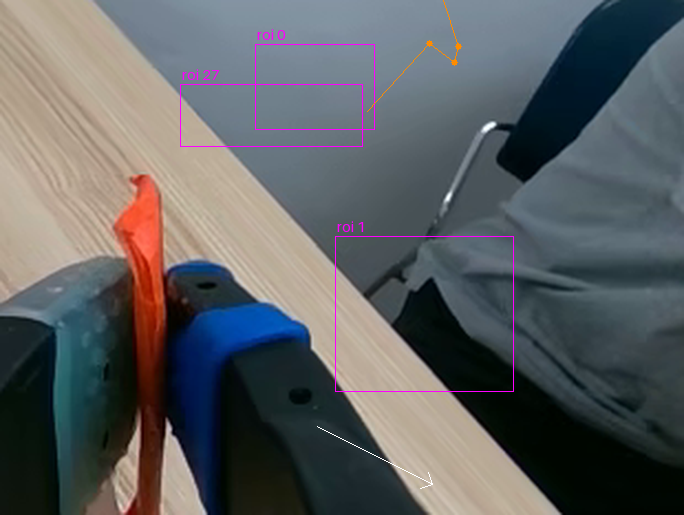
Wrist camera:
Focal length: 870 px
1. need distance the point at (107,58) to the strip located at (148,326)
Close to 563 millimeters.
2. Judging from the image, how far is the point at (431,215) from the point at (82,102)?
Looks like 648 millimeters.
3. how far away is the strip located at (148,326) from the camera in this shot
It's roughly 118 millimeters from the lens.
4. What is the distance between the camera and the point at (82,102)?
Close to 598 millimeters.
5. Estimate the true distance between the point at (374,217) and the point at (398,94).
Estimated: 200 millimeters.
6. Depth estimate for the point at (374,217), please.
Estimated at 1171 millimeters.
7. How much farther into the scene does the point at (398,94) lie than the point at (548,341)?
By about 265 millimeters.
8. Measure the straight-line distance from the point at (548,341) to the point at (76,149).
roughly 429 millimeters
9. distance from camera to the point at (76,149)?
Depth: 566 millimeters.
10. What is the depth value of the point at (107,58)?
The camera is 637 millimeters from the point at (107,58).
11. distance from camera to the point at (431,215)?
1170 millimeters or so.
